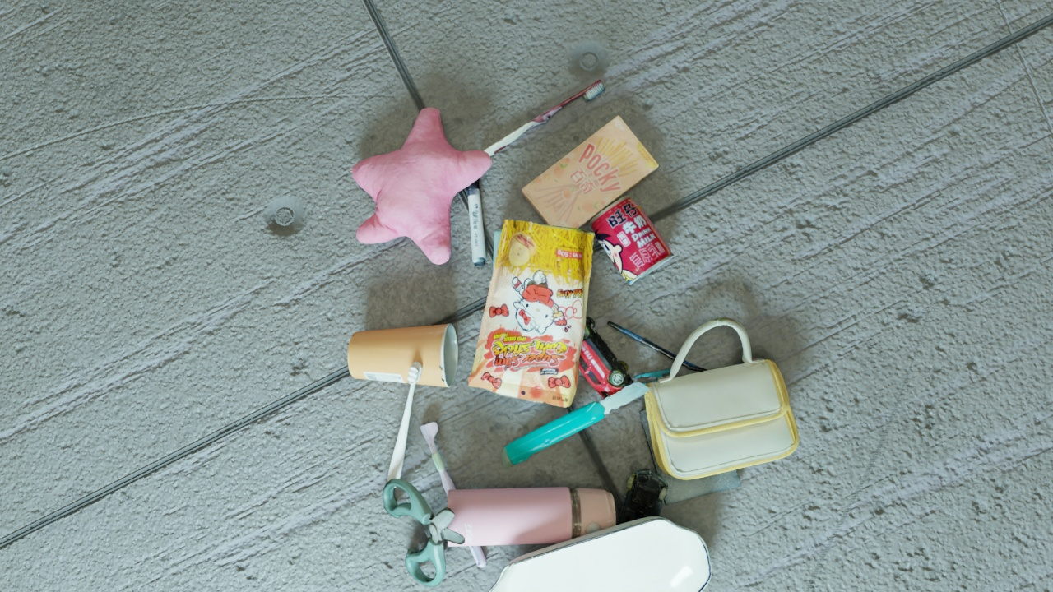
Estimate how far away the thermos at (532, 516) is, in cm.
90.2
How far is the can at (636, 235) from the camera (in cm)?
92.7
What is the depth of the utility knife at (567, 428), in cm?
91.5
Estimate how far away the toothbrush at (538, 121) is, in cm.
97.3
